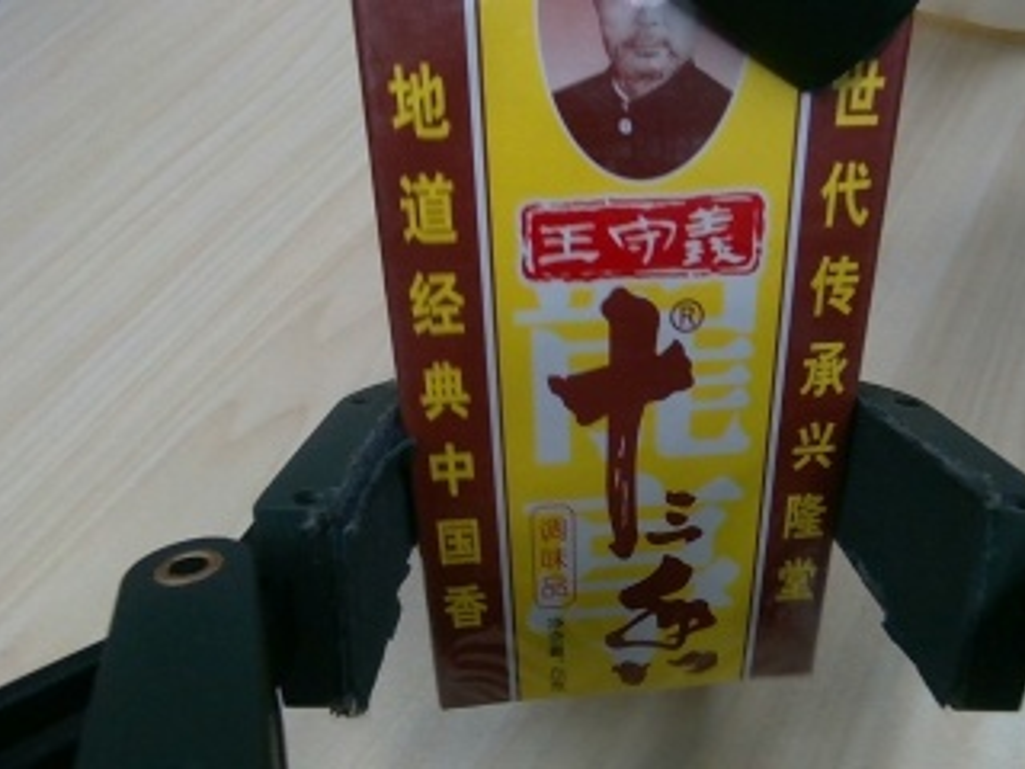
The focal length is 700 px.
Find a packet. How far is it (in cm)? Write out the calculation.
Position in the image: (632, 200)
Edge pixels: (395, 354), (860, 354)
Size in pixels = 860 - 395 = 465 px
Physical size ≈ 5.4 cm
Distance from the camera = focal length * physical size / size in pixels = 700 * 5.4 / 465 = 8.1 cm
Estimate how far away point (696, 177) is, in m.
0.074
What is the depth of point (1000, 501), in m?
0.065
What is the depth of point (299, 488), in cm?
6.7
